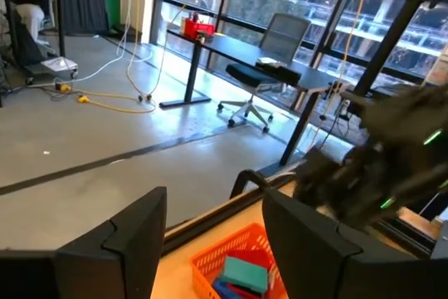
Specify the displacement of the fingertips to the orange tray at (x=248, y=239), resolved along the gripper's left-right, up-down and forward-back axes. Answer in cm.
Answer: Right: 9.1 centimeters / down: 24.3 centimeters / forward: 28.6 centimeters.
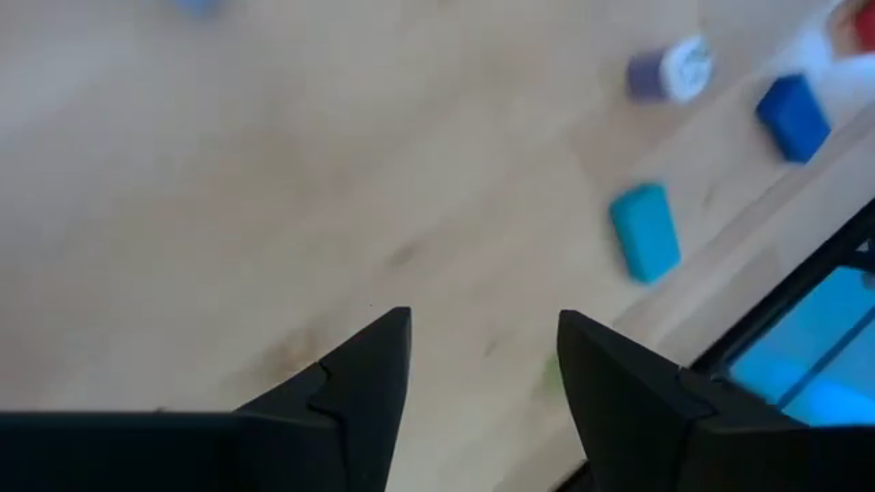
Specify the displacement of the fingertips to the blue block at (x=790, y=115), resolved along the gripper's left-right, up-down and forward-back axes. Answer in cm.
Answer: Right: 24.6 centimeters / up: 3.9 centimeters / forward: 24.1 centimeters.
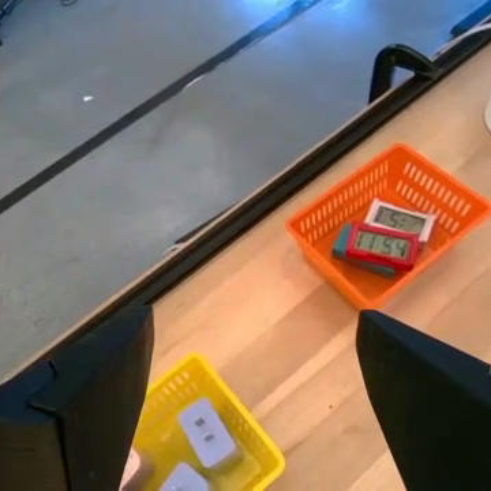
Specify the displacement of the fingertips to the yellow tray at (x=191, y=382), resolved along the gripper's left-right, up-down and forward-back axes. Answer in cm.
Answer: Left: 2.9 centimeters / down: 17.9 centimeters / forward: 21.8 centimeters.
